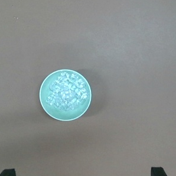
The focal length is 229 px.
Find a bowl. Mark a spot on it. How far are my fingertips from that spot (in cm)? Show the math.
Where the fingertips would meet: at (83, 172), depth ≈ 16.4 cm
Bowl: at (66, 95), depth ≈ 61.6 cm
Forward = object depth − fingertip depth = 61.6 − 16.4 = 45.2 cm
Right of the fingertips ≈ -7.6 cm
Down from the fingertips ≈ -4.2 cm
Straight-line distance = √(forward² + right² + down²) = √(45.2² + (-7.6)² + (-4.2)²) = 46.0 cm
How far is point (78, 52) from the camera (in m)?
0.634
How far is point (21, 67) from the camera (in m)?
0.636
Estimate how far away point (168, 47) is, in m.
0.634
